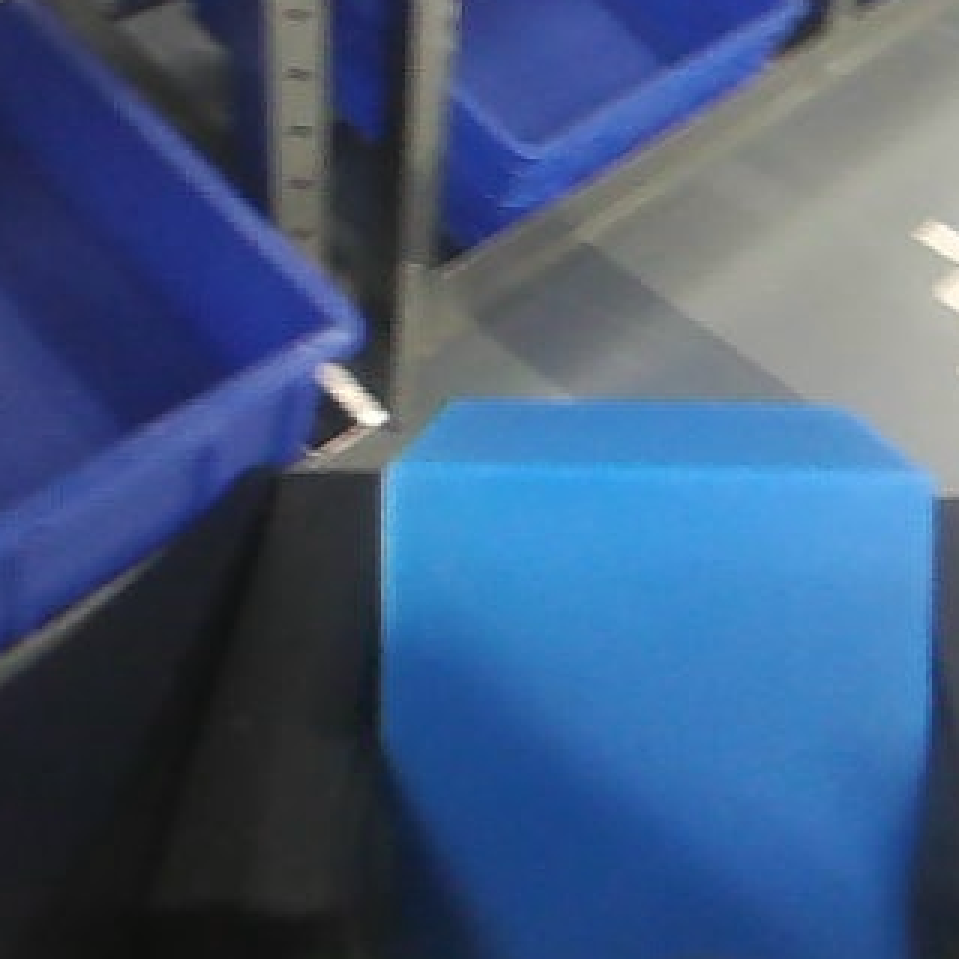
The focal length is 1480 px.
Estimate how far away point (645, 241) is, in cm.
162.5
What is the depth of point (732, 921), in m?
0.099
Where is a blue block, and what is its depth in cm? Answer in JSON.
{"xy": [657, 609], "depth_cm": 9.5}
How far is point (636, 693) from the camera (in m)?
0.096
